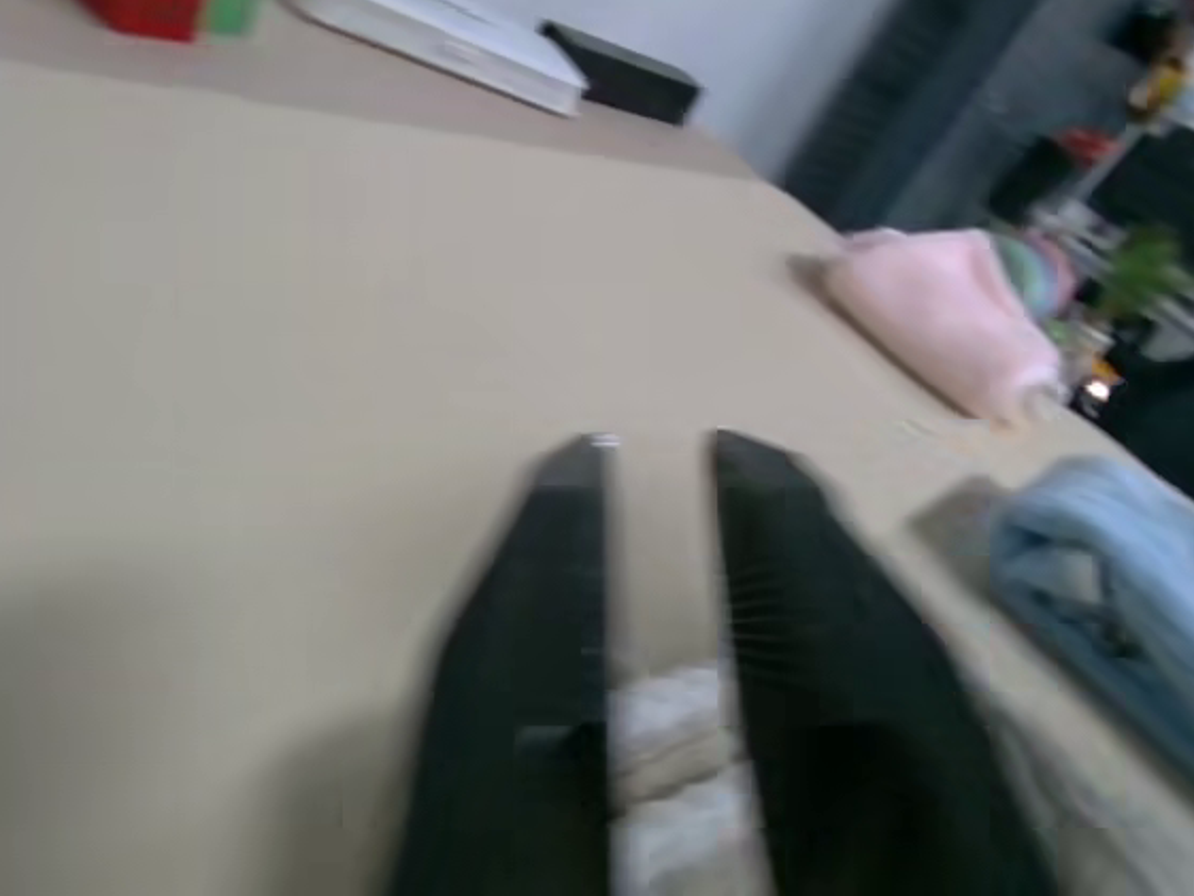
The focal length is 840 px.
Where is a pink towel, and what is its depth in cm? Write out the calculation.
Position in the image: (933, 299)
Edge pixels: (875, 232), (1038, 395)
Span in pixels = sqrt((1038 - 875)^2 + (395 - 232)^2) = 231 px
True span ≈ 14.4 cm
Distance from the camera = focal length * true span / span in pixels = 840 * 14.4 / 231 = 52.4 cm
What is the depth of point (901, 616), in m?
0.070
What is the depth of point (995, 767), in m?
0.062
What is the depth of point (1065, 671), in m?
0.309
